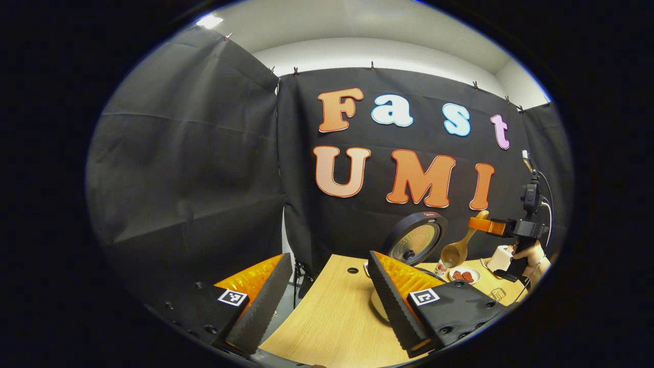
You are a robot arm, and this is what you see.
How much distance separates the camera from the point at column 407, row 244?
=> 17.1 inches.
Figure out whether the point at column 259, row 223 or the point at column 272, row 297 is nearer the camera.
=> The point at column 272, row 297.
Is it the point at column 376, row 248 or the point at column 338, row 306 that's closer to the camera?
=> The point at column 338, row 306.
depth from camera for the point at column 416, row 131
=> 29.2 inches.
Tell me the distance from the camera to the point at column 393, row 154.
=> 30.8 inches.
